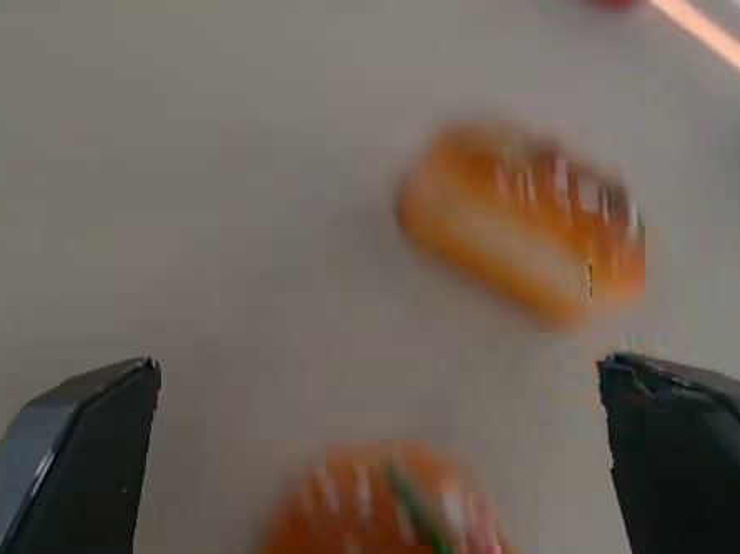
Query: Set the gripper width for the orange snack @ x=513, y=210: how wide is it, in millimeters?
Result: Maybe 46 millimeters.
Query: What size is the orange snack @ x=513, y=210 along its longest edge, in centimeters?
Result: Around 8.1 centimeters, longest side.
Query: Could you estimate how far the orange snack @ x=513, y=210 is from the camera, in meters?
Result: The camera is 0.188 meters from the orange snack @ x=513, y=210.
